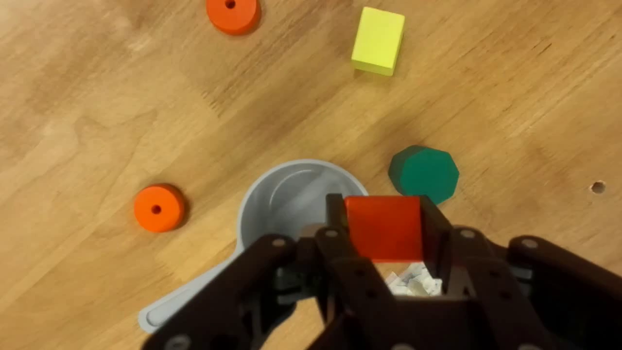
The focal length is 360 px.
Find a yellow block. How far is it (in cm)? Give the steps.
Position in the image: (378, 40)
Edges: (355, 36), (400, 47)
Apparent size = √((400 − 355)² + (47 − 36)²) = 46 px
Actual size ≈ 3.0 cm
Depth = focal length × actual size ÷ apparent size = 360 × 3.0 ÷ 46 = 23.5 cm
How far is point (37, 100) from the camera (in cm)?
27.1
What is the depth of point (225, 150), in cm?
27.2
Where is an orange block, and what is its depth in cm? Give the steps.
Position in the image: (384, 233)
Edges: (383, 196), (384, 262)
Apparent size = √((384 − 383)² + (262 − 196)²) = 66 px
Actual size ≈ 2.9 cm
Depth = focal length × actual size ÷ apparent size = 360 × 2.9 ÷ 66 = 15.8 cm
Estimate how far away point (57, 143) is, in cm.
27.5
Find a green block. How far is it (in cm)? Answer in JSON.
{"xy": [430, 175], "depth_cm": 23.1}
